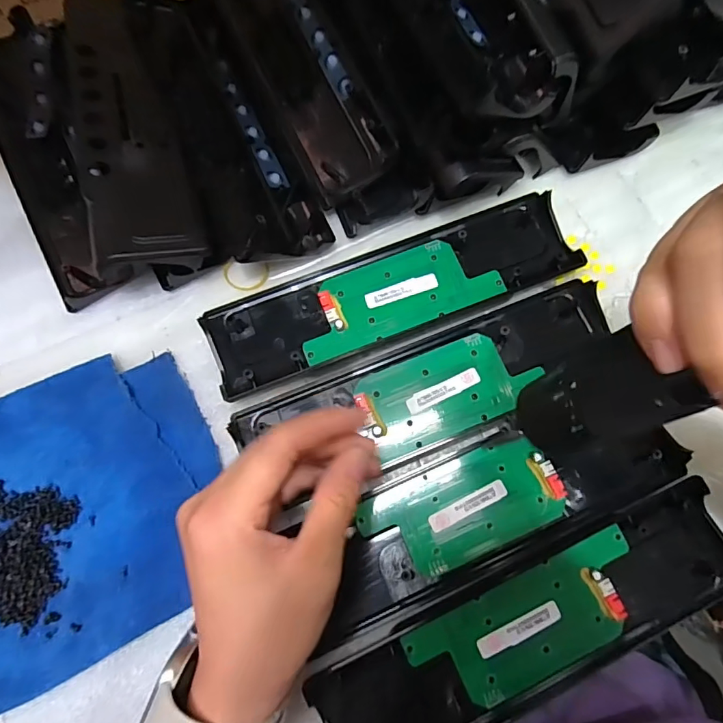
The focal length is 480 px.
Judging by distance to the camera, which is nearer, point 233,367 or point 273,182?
point 233,367

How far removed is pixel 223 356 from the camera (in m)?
0.314

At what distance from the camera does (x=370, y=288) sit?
31.8cm

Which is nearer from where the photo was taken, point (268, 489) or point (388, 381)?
point (268, 489)

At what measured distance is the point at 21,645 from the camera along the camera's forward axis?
27.4 centimetres

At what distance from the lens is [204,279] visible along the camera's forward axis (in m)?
0.337

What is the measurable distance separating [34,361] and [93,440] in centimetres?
7.3

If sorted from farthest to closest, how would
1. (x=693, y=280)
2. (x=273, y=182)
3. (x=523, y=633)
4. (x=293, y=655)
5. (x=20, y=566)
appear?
(x=273, y=182), (x=20, y=566), (x=523, y=633), (x=293, y=655), (x=693, y=280)

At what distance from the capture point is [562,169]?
343 millimetres

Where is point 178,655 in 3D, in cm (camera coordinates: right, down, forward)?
(-7.7, 12.5, 20.5)

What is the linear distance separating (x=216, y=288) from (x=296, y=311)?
5.8 centimetres

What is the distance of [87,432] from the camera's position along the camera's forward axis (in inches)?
12.04

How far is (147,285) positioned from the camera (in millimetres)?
336

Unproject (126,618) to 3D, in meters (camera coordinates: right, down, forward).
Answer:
(-0.131, 0.145, 0.275)

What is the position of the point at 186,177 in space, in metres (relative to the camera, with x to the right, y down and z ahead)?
(-0.114, -0.121, 0.327)

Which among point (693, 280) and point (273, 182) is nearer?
point (693, 280)

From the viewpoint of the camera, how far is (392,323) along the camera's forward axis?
31.3cm

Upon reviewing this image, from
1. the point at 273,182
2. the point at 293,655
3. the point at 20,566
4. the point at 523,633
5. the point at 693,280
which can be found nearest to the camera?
the point at 693,280

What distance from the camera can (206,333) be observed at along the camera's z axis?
1.027ft

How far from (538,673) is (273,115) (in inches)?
15.75

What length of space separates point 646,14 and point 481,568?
0.337 metres

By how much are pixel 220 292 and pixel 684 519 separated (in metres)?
0.324

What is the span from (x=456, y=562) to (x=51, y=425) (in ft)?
0.849
